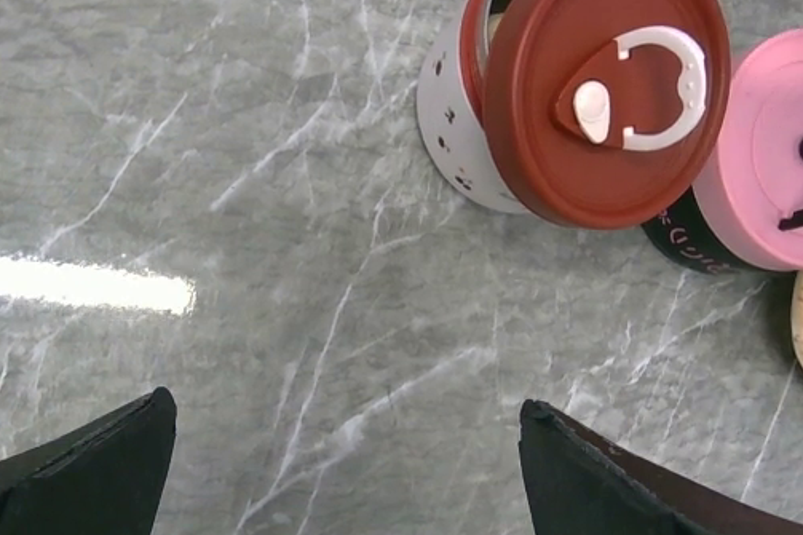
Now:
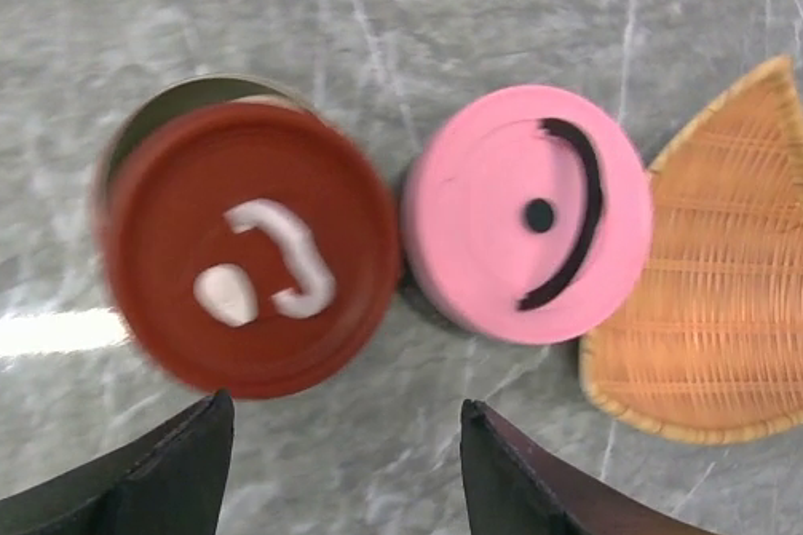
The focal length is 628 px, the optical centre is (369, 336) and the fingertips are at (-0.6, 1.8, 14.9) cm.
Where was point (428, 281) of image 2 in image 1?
[710, 180]
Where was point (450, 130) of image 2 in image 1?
[759, 51]
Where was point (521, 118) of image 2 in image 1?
out of view
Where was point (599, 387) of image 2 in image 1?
out of view
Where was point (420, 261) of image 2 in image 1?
[714, 159]
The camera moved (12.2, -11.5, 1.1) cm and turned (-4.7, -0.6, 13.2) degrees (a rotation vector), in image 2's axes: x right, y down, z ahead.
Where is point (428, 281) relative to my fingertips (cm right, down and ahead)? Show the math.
Same point in image 1: (710, 180)
Lens distortion: small
Corrected for the turn = (710, 180) rotated by (4.7, 0.6, -13.2) degrees = (676, 45)
Shift in x = 676 - 428 = 248 px
Pixels from centre = 676 - 369 = 307 px
Depth = (focal length * move right - pixels from centre * move ahead) / shift = (628 * 12.2 - 307 * 1.1) / 248 = (7661.6 - 337.7) / 248 = 7323.9 / 248 = 29.5 cm
Right of the camera = (x - centre x) * depth / focal length = (428 - 369) * 29.5 / 628 = 2.8 cm
Down from the camera = (y - centre y) * depth / focal length = (281 - 336) * 29.5 / 628 = -2.6 cm
Offset = (right, down, depth) - fingertips = (2.8, -2.6, 29.5) - (-0.6, 1.8, 14.9) = (3.4, -4.4, 14.6) cm
Is that point where the fingertips would close? no
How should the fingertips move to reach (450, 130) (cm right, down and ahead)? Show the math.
Same point in image 1: (759, 51)
Lens distortion: small
Corrected for the turn = (759, 51) rotated by (4.7, 0.6, -13.2) degrees = (701, -104)
Shift in x = 701 - 450 = 251 px
Pixels from centre = 701 - 369 = 332 px
Depth = (focal length * move right - pixels from centre * move ahead) / shift = (628 * 12.2 - 332 * 1.1) / 251 = (7661.6 - 365.2) / 251 = 7296.4 / 251 = 29.1 cm
Right of the camera = (x - centre x) * depth / focal length = (450 - 369) * 29.1 / 628 = 3.8 cm
Down from the camera = (y - centre y) * depth / focal length = (130 - 336) * 29.1 / 628 = -9.5 cm
Offset = (right, down, depth) - fingertips = (3.8, -9.5, 29.1) - (-0.6, 1.8, 14.9) = (4.4, -11.3, 14.2) cm
Is that point where the fingertips would close? no
